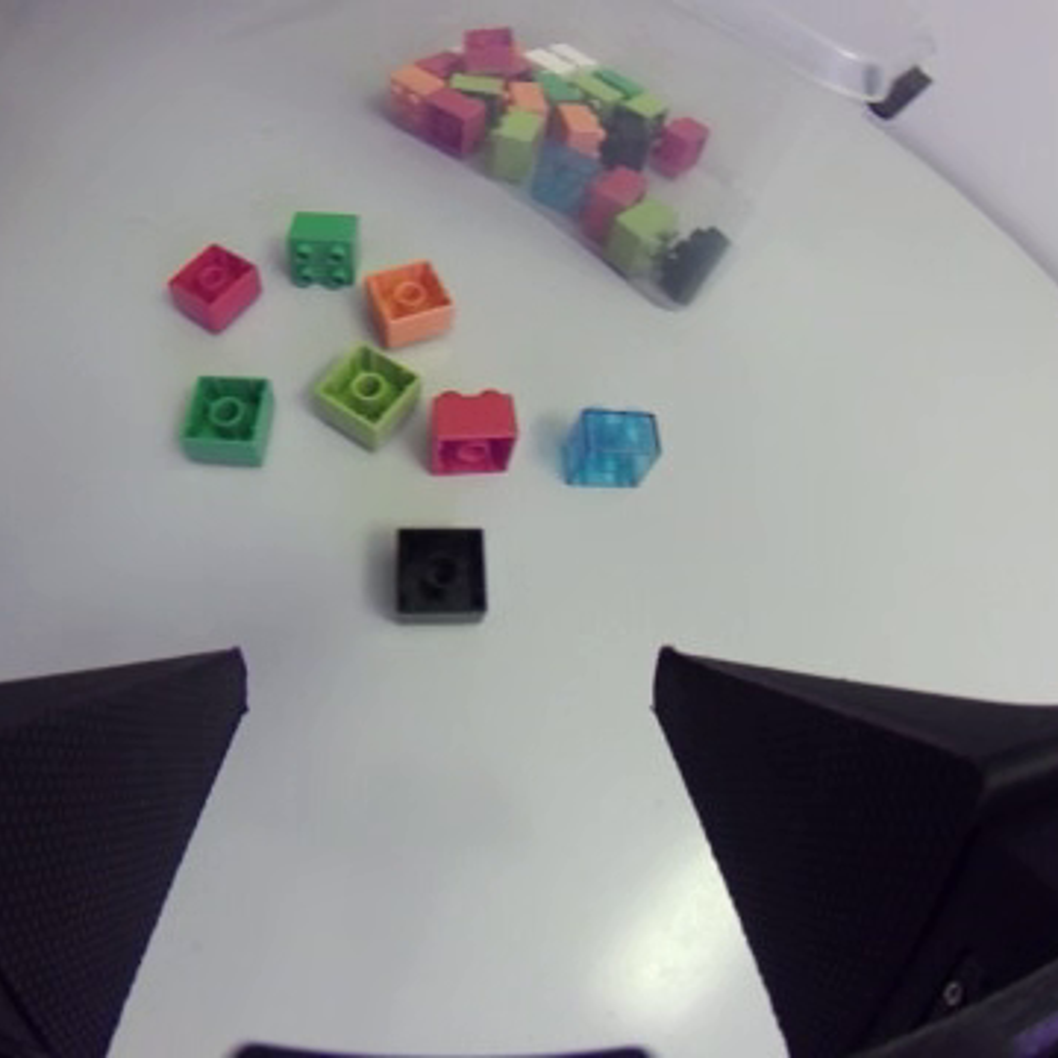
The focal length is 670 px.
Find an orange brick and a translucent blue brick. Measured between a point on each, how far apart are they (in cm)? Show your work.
Orange brick: at (409, 298), depth: about 30.0 cm
Translucent blue brick: at (612, 451), depth: about 25.7 cm
Offset in the image plane: about 11.1 cm
Depth offset = 30.0 - 25.7 = 4.3 cm
Straight-line distance = sqrt(offset in the image plane^2 + depth offset^2) = sqrt(11.1^2 + 4.3^2) = 11.9 cm
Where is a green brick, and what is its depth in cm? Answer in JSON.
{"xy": [233, 407], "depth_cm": 26.3}
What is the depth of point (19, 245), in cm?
31.8
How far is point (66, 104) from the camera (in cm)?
38.3
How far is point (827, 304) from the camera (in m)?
0.348
